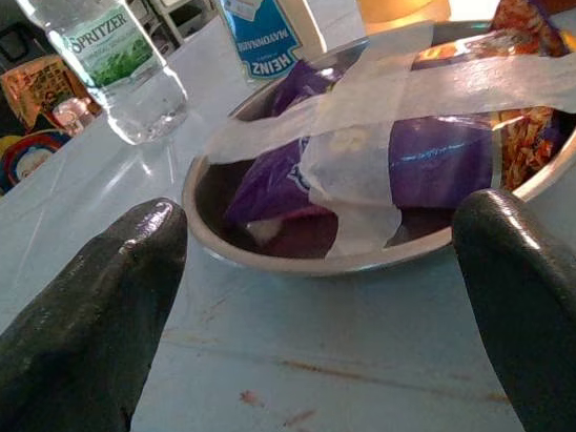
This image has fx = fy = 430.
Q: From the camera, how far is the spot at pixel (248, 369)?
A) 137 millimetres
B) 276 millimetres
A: A) 137 millimetres
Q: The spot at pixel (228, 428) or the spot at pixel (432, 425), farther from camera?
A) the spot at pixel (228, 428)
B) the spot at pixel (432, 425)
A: A) the spot at pixel (228, 428)
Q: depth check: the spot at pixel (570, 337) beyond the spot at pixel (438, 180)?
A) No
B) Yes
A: A) No
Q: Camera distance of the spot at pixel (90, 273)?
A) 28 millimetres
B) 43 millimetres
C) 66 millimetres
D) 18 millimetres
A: C) 66 millimetres
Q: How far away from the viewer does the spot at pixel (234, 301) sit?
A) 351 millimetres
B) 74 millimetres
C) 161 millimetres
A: C) 161 millimetres
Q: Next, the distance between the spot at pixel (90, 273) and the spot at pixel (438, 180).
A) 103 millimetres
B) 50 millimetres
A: A) 103 millimetres
